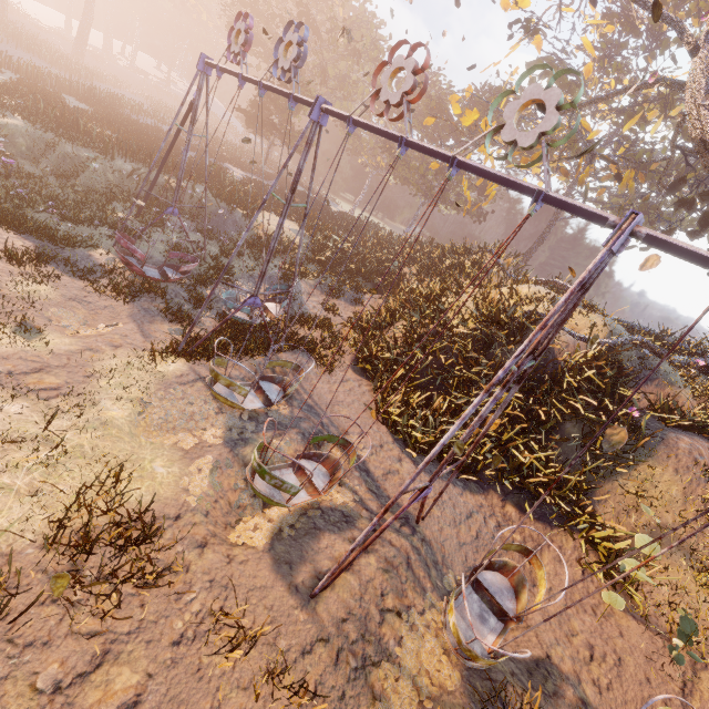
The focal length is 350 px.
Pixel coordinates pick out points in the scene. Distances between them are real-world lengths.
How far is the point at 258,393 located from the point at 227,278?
22.3 ft

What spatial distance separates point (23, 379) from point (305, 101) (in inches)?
294

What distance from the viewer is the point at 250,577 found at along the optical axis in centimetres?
520

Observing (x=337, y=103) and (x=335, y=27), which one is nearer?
(x=335, y=27)

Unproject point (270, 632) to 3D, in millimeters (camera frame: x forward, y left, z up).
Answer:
(4551, 1074, -3562)

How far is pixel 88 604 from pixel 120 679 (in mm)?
897

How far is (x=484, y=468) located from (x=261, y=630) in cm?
728

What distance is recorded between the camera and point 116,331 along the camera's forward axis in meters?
8.35

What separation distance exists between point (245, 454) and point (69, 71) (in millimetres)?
51844

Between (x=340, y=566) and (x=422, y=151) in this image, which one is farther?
(x=422, y=151)

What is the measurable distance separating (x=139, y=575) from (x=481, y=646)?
16.9ft

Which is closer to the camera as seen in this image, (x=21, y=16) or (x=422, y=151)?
(x=422, y=151)

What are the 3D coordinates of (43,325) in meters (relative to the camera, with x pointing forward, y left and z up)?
(7.56, 6.63, 0.63)

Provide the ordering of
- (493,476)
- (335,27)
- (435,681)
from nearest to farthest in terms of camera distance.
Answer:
(435,681) → (493,476) → (335,27)

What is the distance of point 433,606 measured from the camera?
6395mm

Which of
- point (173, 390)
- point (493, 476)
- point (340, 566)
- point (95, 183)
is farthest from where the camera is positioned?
point (95, 183)

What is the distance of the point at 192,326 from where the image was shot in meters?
8.22

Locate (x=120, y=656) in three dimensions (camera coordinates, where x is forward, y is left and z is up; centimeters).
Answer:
(386, 255, -329)

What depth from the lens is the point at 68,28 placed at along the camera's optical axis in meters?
59.7

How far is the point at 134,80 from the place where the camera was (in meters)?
59.2

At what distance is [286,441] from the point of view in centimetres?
771

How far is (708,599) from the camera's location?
7.63 metres

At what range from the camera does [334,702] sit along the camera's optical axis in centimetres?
452
